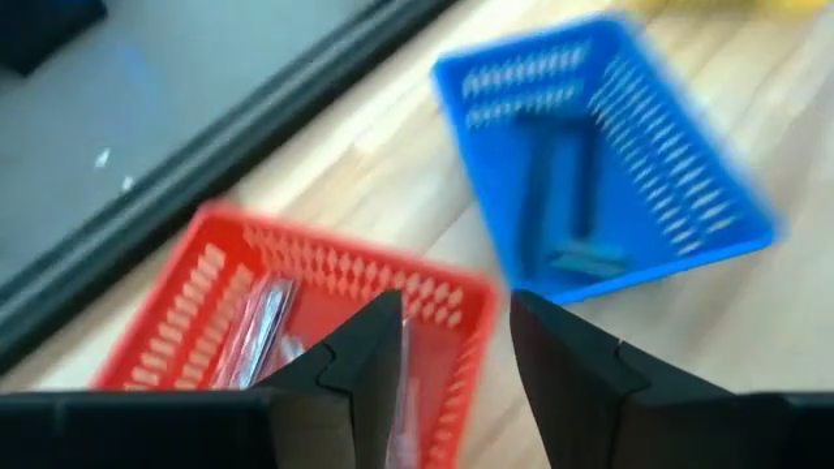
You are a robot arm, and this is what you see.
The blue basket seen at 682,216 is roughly eleven centimetres across.
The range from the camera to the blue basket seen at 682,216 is twenty-two centimetres.
